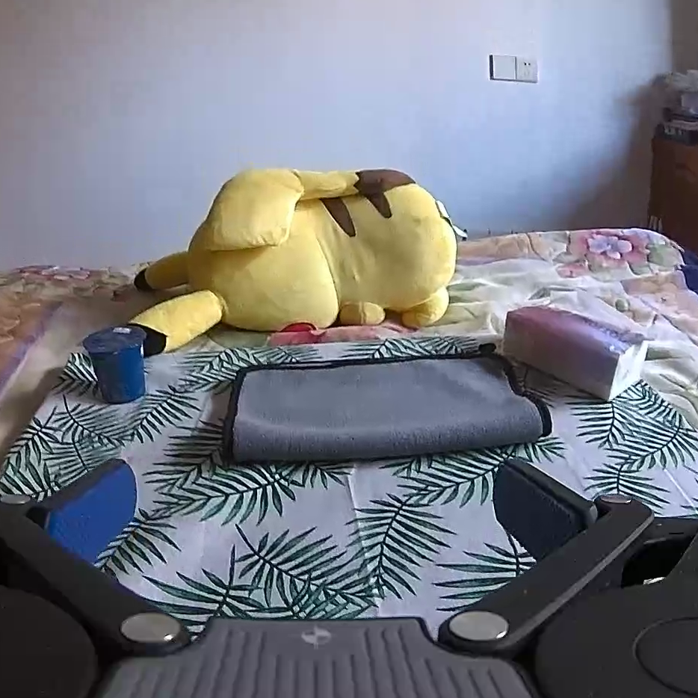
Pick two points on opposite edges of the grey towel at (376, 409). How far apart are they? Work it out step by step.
Real size ~ 28.3 cm
Opposite edges: (226, 417), (533, 401)
Size in pixels = sqrt((533 - 226)**2 + (417 - 401)**2) = 307 px
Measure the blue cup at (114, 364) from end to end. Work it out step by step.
Real size ~ 8.0 cm
Opposite edges: (114, 327), (114, 403)
Size in pixels = 403 - 327 = 76 px
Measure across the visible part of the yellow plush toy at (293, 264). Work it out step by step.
Real size ~ 21.1 cm
Opposite edges: (284, 170), (299, 322)
Size in pixels = sqrt((299 - 284)**2 + (322 - 170)**2) = 153 px
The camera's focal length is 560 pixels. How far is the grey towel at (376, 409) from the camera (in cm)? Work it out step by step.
Distance = focal length * real size / size in pixels = 560 * 28.3 / 307 = 51.6 cm
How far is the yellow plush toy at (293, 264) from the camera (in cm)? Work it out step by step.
Distance = focal length * real size / size in pixels = 560 * 21.1 / 153 = 77.2 cm
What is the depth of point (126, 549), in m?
0.356
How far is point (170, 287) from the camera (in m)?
0.883
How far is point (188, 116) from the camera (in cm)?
160.0
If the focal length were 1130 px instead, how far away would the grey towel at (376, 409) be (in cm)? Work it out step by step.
Distance = focal length * real size / size in pixels = 1130 * 28.3 / 307 = 104.2 cm
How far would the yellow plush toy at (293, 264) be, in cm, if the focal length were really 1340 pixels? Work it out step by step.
Distance = focal length * real size / size in pixels = 1340 * 21.1 / 153 = 184.8 cm
